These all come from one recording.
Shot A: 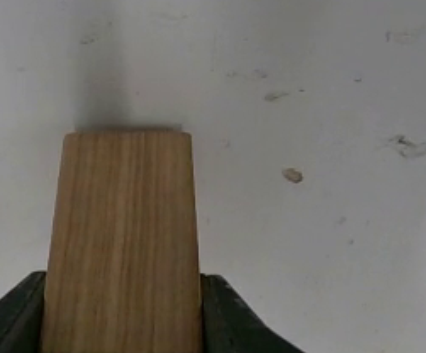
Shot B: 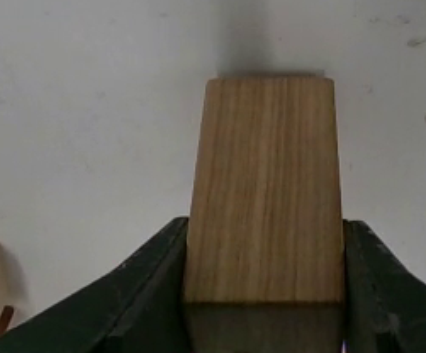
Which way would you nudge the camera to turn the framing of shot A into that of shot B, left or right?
left
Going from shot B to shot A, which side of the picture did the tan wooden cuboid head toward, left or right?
left
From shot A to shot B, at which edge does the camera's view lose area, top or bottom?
top
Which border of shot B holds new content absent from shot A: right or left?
left
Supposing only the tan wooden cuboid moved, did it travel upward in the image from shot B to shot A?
no
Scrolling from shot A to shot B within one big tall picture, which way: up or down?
down
